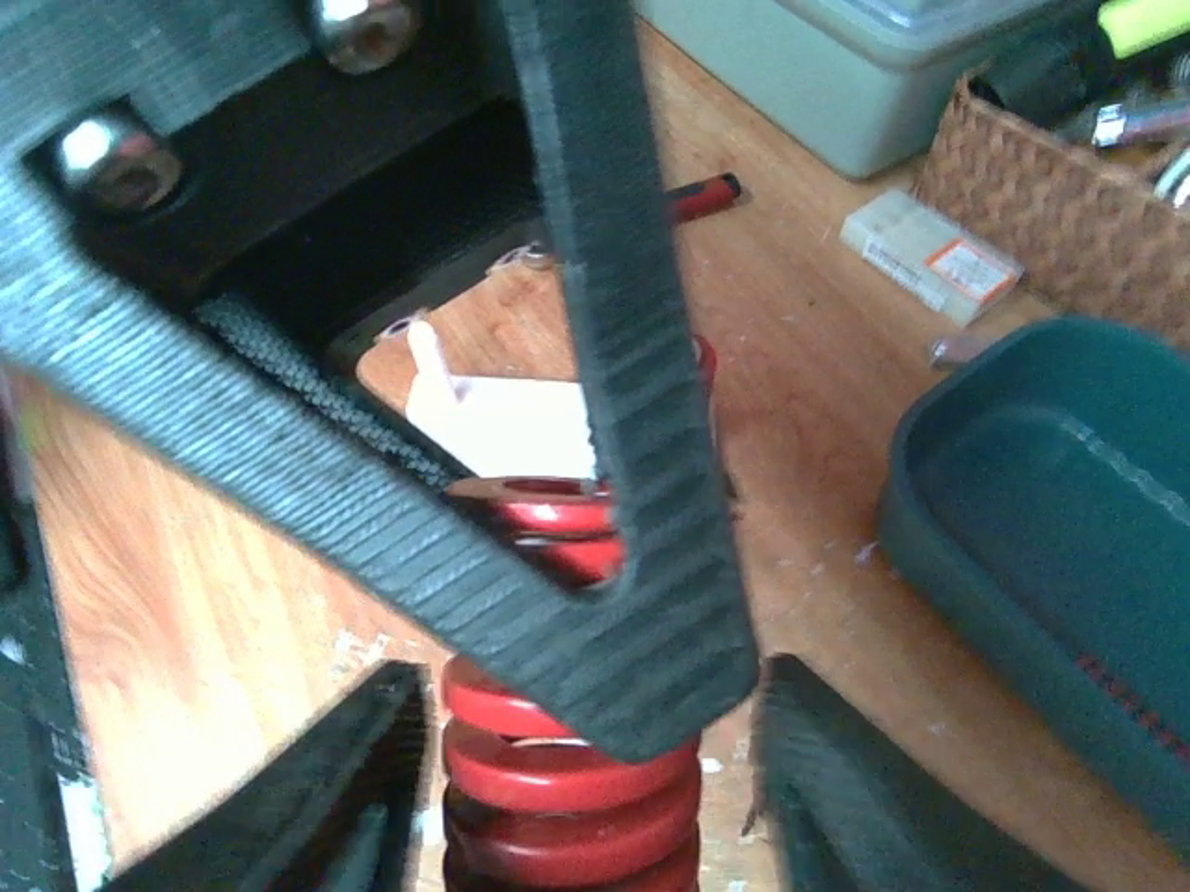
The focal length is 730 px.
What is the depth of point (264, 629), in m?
0.334
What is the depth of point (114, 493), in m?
0.373
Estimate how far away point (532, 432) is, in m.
0.371
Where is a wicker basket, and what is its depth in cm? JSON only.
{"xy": [1101, 246], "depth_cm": 37.8}
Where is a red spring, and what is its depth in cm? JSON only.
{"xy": [543, 813], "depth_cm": 6.8}
